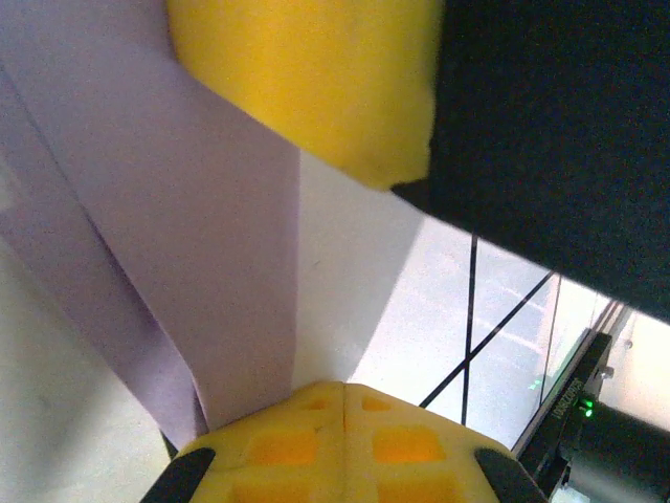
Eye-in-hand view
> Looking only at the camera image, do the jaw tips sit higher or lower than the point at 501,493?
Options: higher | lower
higher
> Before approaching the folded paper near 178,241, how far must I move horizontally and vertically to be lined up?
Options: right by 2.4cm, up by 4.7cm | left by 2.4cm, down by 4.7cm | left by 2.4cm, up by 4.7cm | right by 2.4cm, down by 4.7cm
left by 2.4cm, up by 4.7cm
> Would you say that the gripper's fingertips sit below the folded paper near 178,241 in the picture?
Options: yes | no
yes
